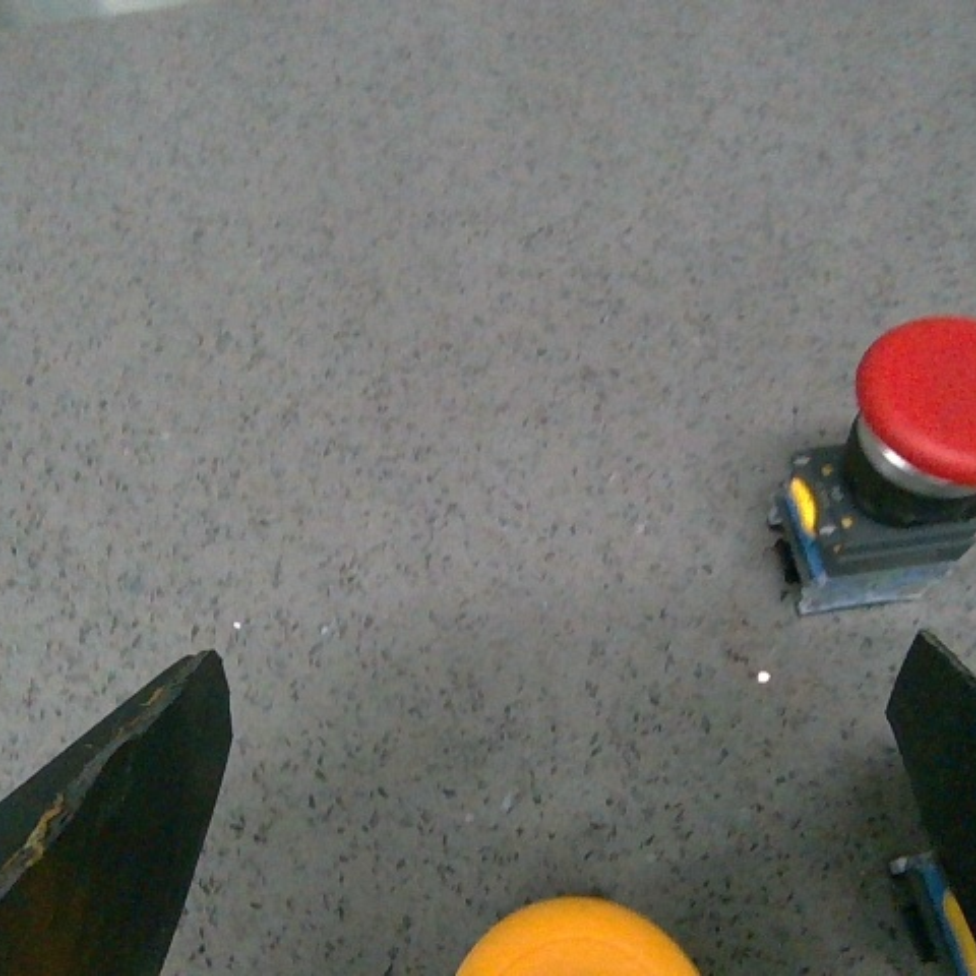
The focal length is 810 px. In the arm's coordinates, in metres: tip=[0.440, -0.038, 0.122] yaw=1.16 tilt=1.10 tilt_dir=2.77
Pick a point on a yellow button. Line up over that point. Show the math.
Yellow button: at (562, 936)
Spot straight below the gripper: (536, 831)
Offset right in the picture ~ 0.002 m
Offset up in the picture ~ -0.027 m
Picture right, in the arm's axes = (cos(yaw), sin(yaw)) = (cos(1.16), sin(1.16)) = (0.399, 0.917)
Picture up, in the arm's axes = (-sin(yaw), cos(yaw)) = (-0.917, 0.399)
Move = offset right * picture right + offset up * picture up = 0.002 * (0.399, 0.917) + (-0.027) * (-0.917, 0.399) = (0.026, -0.009) m
Goal = tip + move = (0.440, -0.038) + (0.026, -0.009) = (0.466, -0.047) m
Distance to move = sqrt(0.026**2 + (-0.009)**2) = 0.028 m
Lined up to begin with (within 0.02 m)? 0.028 >= 0.02, so no
